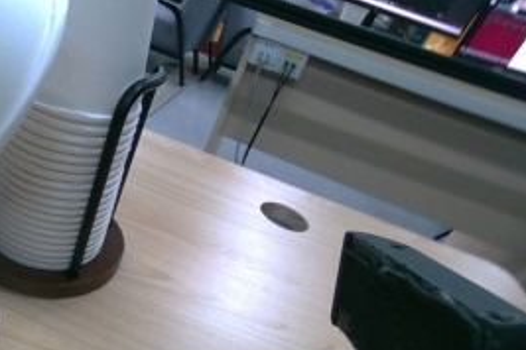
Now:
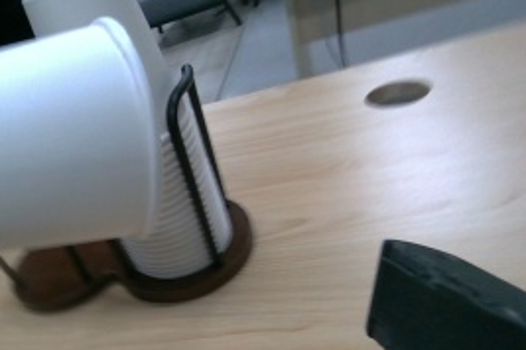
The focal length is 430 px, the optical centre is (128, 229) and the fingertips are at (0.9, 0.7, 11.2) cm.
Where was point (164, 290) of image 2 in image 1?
[4, 270]
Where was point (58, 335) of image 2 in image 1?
out of view
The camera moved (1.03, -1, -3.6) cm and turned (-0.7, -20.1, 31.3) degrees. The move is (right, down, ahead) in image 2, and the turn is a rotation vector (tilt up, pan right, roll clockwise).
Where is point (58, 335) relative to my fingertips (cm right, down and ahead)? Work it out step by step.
Match in image 1: out of view, so can't triangulate
Depth by eye ≈ 31.0 cm
Right of the camera = (x - centre x) · depth / focal length = (58 - 128) · 31.0 / 430 = -5.0 cm
Down from the camera = (y - centre y) · depth / focal length = (335 - 229) · 31.0 / 430 = 7.6 cm
From the fingertips = (right, down, depth) - fingertips = (-5.0, 7.6, 31.0) - (0.9, 0.7, 11.2) = (-5.9, 6.9, 19.8) cm
Between the fingers? no
